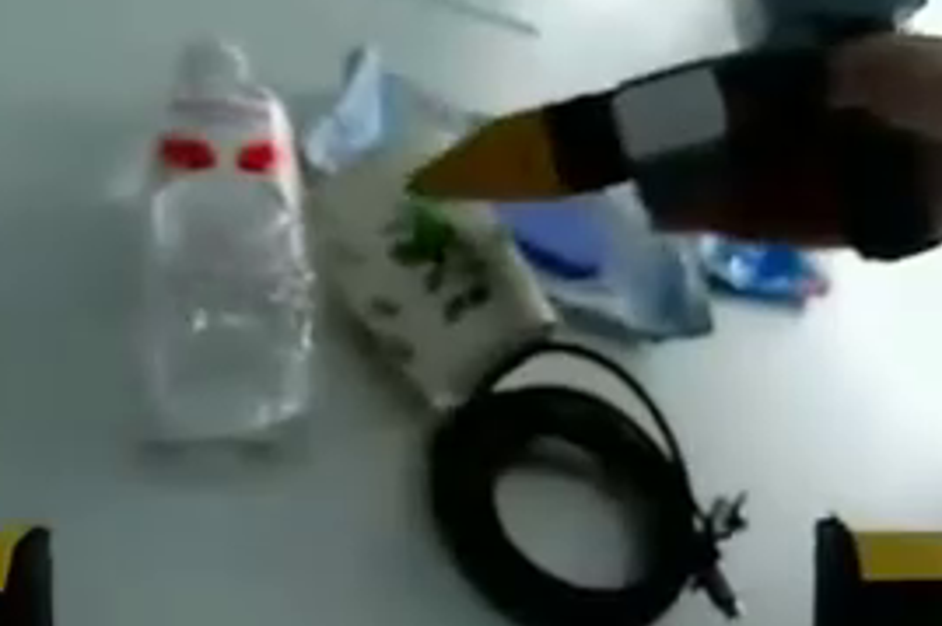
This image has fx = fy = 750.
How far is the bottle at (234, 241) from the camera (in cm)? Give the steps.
True span: about 5.0 cm
Edges: (148, 241), (306, 241)
Span in pixels = 306 - 148 = 158 px
Depth = focal length * true span / span in pixels = 750 * 5.0 / 158 = 23.7 cm
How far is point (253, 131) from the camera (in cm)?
25.0
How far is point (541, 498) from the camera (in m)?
0.249
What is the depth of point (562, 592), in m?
0.210
